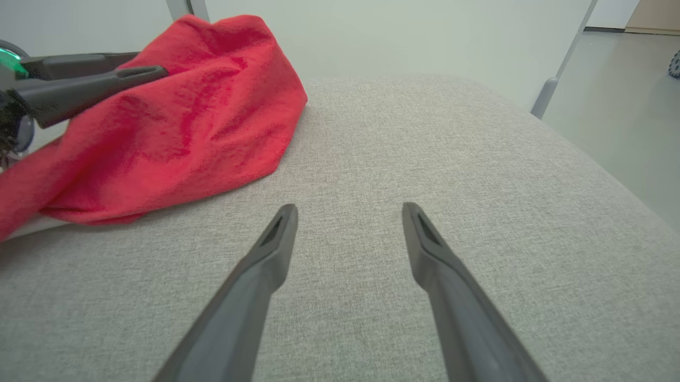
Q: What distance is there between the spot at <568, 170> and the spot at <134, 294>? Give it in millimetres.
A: 365 mm
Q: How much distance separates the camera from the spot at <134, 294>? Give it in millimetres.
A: 154 mm
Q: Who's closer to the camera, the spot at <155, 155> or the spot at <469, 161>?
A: The spot at <155, 155>
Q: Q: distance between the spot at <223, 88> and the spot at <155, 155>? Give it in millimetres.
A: 70 mm
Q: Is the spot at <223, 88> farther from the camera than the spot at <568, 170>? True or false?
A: False
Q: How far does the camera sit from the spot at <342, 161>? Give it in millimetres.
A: 241 mm
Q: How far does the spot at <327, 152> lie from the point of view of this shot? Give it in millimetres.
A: 252 mm
